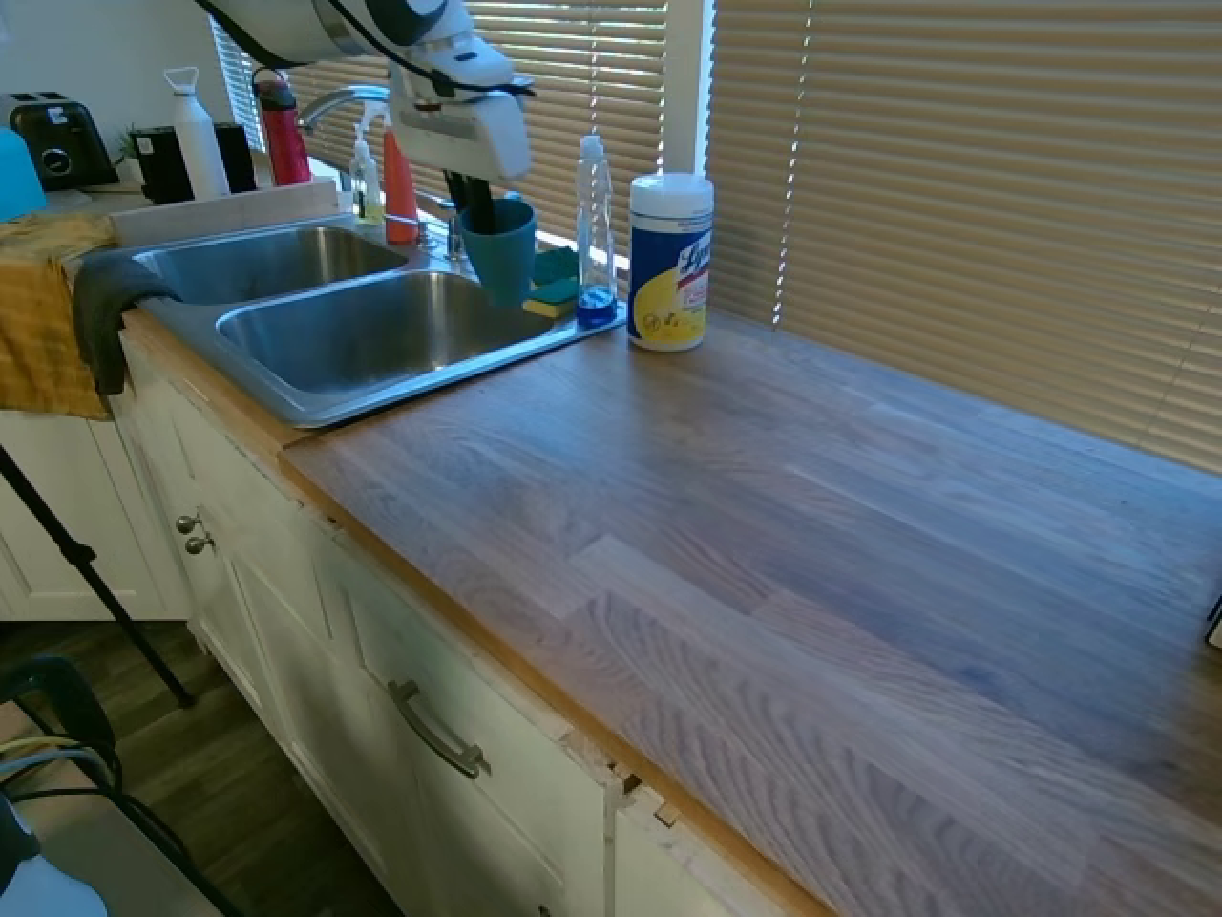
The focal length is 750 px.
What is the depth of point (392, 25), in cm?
58.6
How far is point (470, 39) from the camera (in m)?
0.690
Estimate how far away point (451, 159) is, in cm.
76.0
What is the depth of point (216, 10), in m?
0.590
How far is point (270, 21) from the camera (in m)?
0.599
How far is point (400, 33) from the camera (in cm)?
59.5
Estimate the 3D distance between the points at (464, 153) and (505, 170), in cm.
6.3
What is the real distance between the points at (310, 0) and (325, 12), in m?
0.013
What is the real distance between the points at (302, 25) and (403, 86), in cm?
12.1
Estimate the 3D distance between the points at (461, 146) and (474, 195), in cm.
5.6
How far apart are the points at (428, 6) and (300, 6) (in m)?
0.098
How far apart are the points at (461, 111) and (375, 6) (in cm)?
12.6
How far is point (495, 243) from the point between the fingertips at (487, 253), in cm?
1.6
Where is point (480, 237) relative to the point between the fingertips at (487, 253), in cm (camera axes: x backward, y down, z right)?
2.7, -0.9, -0.4
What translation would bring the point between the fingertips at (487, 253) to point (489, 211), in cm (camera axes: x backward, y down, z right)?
3.9, -3.4, 0.8
